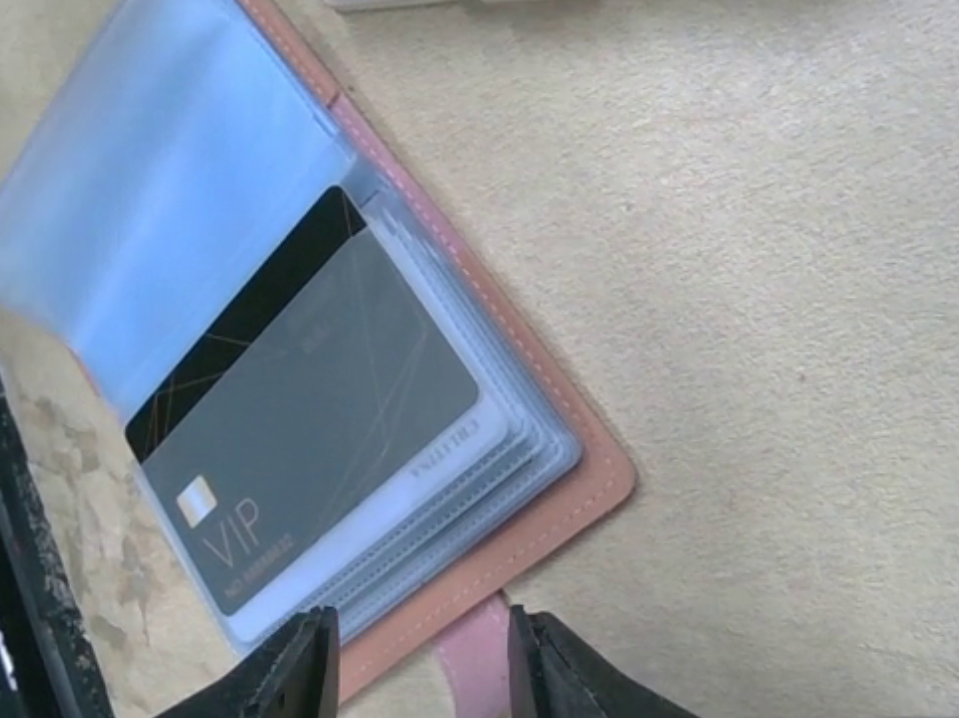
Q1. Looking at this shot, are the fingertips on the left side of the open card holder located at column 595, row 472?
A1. yes

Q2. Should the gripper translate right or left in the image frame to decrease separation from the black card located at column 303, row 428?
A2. left

